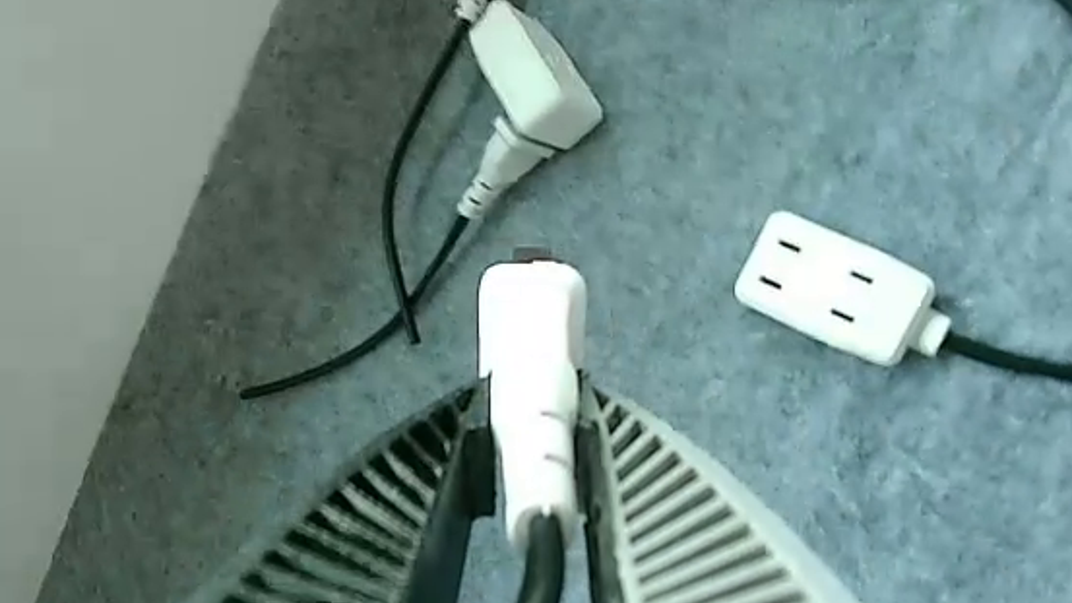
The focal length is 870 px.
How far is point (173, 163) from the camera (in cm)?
37.2
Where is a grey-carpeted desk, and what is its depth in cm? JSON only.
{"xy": [1014, 549], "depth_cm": 23.7}
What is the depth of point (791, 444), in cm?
26.5
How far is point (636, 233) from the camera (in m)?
0.294
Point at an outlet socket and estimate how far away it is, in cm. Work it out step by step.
Position in the image: (836, 289)
Opposite edges: (753, 249), (942, 341)
Size in the image = sqrt((942 - 753)**2 + (341 - 249)**2) = 210 px
True size ~ 5.7 cm
Depth = focal length * true size / size in the image = 870 * 5.7 / 210 = 23.6 cm
